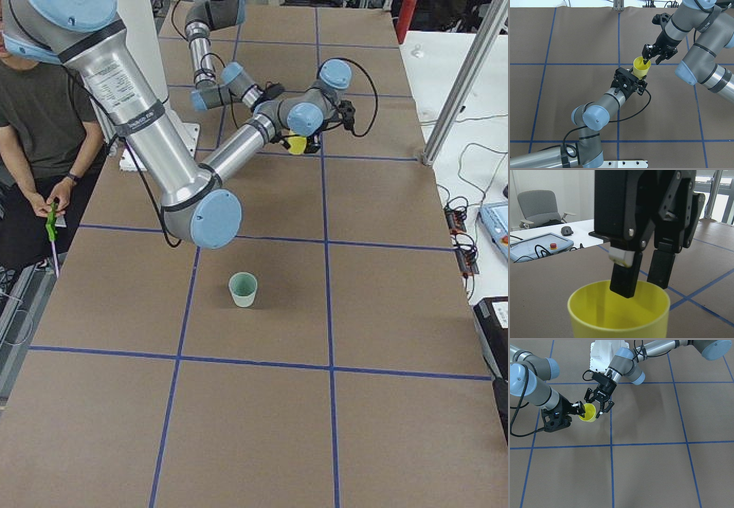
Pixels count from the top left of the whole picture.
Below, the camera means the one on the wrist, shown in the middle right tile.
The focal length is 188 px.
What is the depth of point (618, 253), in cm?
15.2
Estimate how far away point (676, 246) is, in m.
0.215
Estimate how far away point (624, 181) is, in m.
0.126
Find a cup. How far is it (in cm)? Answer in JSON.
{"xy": [618, 329], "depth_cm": 11.0}
